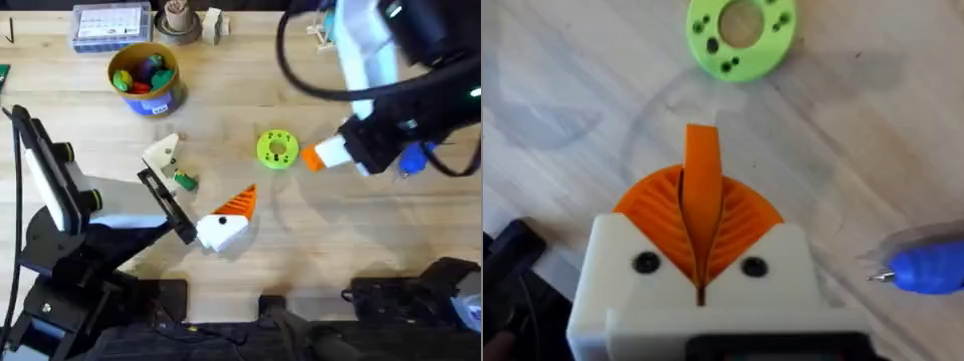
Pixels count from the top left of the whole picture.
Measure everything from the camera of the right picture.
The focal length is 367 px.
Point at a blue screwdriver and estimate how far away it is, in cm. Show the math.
Position in the image: (952, 265)
Edge pixels: (936, 244), (943, 293)
Apparent span = sqrt((943 - 936)**2 + (293 - 244)**2) = 49 px
Actual span ~ 4.4 cm
Distance from the camera = focal length * actual span / apparent span = 367 * 4.4 / 49 = 33.0 cm
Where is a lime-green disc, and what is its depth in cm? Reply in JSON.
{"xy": [741, 35], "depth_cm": 31.2}
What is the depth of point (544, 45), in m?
0.336
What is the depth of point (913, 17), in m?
0.297
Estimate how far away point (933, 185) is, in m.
0.341
